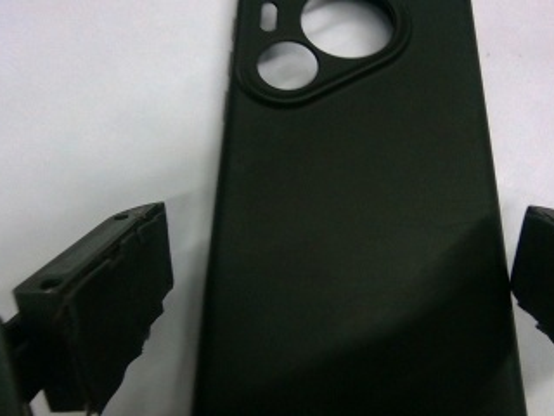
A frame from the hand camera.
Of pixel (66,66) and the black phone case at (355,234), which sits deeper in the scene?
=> pixel (66,66)
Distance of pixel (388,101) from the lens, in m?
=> ~0.101 metres
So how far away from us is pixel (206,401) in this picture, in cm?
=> ~8.2 centimetres
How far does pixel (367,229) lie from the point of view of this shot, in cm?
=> ~8.7 centimetres
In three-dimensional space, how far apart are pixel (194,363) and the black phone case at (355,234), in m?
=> ~0.050 metres
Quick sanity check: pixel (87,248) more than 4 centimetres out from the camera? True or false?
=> true
